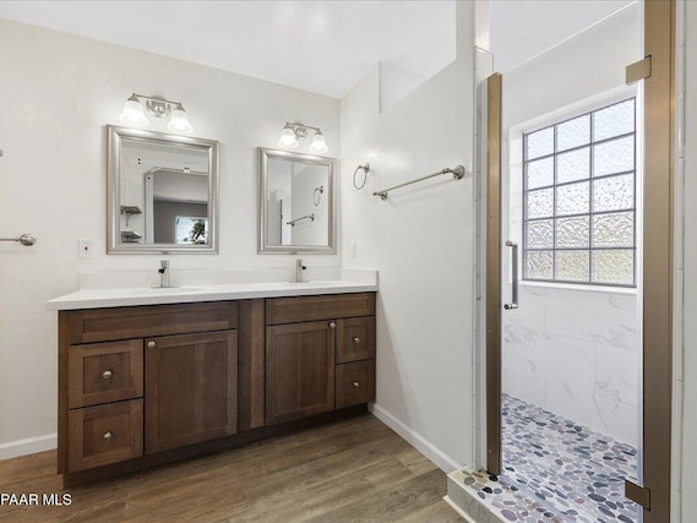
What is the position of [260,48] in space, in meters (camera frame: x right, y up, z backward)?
(-0.57, 1.37, -2.10)

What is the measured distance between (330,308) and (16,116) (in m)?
2.11

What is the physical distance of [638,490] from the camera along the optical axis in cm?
100

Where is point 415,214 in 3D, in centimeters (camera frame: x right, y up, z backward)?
(39, 27, -193)

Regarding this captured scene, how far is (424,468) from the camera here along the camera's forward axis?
175 cm

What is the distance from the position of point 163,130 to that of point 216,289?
3.70 feet

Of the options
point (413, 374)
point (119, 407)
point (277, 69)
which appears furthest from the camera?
point (277, 69)

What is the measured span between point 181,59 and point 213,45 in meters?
0.30

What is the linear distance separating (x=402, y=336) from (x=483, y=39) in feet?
5.28

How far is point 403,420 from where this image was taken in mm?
2045

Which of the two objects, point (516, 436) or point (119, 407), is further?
point (516, 436)

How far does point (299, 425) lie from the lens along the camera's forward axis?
6.91 feet

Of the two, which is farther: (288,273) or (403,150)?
(288,273)

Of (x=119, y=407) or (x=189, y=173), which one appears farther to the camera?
(x=189, y=173)

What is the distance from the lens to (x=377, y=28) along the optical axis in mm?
1928

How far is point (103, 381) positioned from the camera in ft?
5.07

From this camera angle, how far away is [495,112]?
1474 millimetres

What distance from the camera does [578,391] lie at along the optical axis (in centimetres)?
211

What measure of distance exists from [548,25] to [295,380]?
254 centimetres

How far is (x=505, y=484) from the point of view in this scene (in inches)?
57.6

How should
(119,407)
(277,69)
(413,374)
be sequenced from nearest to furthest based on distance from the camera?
(119,407)
(413,374)
(277,69)

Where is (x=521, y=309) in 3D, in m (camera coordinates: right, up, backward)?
(1.29, -0.36, -2.48)

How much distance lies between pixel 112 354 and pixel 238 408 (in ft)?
2.33
